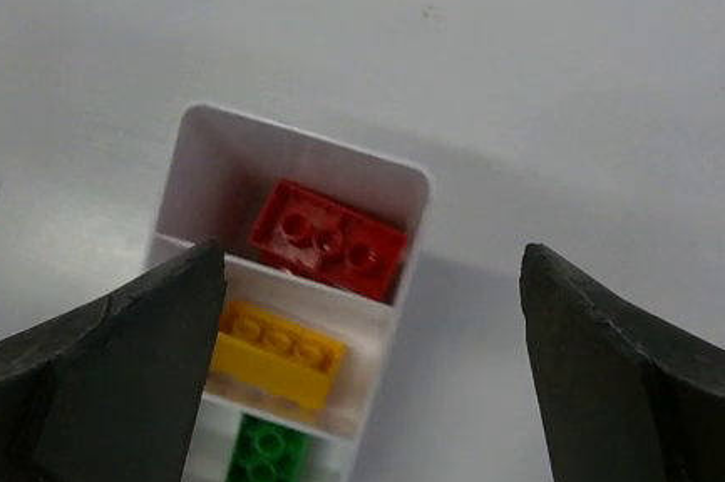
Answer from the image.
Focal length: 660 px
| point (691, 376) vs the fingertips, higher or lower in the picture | Lower |
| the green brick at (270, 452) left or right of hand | Left |
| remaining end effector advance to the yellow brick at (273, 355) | 4.5 centimetres |
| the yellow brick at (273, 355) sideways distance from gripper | 4.8 centimetres to the left |
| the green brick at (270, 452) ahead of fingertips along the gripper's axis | 1.2 centimetres |
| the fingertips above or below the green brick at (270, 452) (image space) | Above |
